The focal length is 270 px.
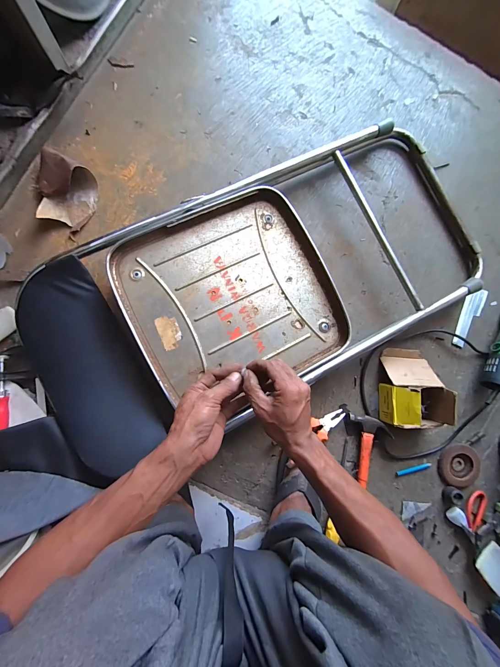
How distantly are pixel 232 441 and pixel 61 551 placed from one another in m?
0.34

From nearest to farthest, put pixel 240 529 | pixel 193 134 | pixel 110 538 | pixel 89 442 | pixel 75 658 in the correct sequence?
pixel 75 658, pixel 110 538, pixel 89 442, pixel 240 529, pixel 193 134

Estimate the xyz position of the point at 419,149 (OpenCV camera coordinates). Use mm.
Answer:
(394, -428, 629)

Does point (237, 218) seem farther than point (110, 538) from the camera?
Yes

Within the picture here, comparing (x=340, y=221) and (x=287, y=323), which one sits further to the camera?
(x=340, y=221)

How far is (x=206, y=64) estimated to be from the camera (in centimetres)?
61.1

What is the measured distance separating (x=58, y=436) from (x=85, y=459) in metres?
0.07

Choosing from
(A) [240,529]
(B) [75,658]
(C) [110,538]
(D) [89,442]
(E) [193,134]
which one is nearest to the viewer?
(B) [75,658]

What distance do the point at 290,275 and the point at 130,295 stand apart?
0.32 m

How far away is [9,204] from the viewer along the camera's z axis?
55.2cm

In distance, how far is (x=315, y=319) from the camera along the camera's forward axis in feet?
1.84

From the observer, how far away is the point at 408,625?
0.18 m

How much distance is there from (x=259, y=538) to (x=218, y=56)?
3.432 ft

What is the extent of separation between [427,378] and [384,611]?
0.48 meters

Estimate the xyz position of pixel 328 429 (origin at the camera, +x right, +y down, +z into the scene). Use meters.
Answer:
(0.161, 0.198, 0.559)

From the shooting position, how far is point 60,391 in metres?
0.49

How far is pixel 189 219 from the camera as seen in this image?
54.4cm

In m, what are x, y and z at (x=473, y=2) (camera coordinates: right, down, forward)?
(0.588, -0.872, 0.713)

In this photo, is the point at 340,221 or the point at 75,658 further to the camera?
the point at 340,221

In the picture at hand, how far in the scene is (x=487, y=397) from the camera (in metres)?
0.61

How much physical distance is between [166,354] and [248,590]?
0.36 m

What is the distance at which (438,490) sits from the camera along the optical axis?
60.4 centimetres

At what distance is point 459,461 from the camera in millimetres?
609
